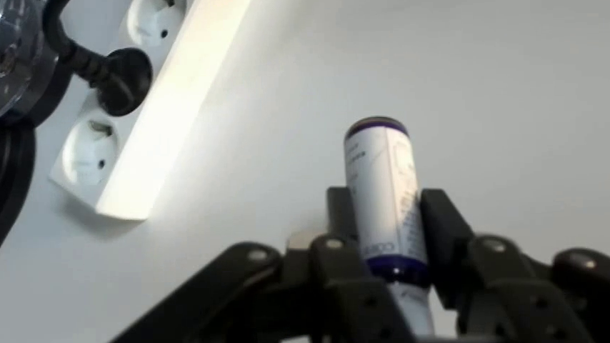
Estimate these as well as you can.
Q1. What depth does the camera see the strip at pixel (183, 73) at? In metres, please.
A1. approximately 0.289 metres

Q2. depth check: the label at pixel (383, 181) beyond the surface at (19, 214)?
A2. nope

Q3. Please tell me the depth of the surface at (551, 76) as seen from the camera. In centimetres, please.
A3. approximately 23.4 centimetres

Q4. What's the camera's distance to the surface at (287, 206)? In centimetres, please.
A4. approximately 27.4 centimetres

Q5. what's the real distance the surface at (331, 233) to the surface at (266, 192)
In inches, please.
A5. approximately 5.8 inches

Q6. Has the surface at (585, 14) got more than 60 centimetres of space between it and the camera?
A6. nope

